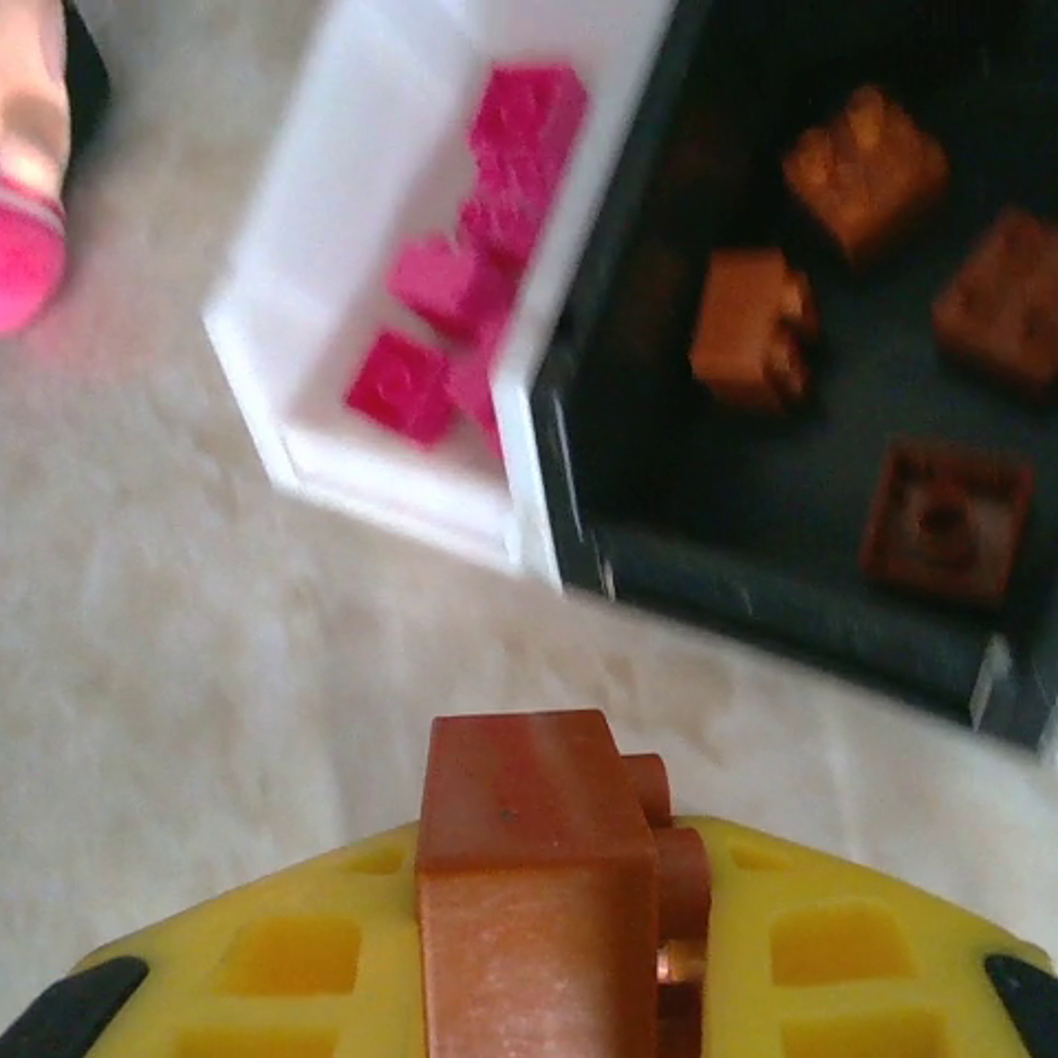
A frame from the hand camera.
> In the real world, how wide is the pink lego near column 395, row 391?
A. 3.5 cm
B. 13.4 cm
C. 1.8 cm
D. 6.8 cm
A. 3.5 cm
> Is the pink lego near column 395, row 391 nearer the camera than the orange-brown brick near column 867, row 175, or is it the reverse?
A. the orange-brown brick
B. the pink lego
A. the orange-brown brick
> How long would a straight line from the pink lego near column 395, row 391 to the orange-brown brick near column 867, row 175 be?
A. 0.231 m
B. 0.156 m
B. 0.156 m
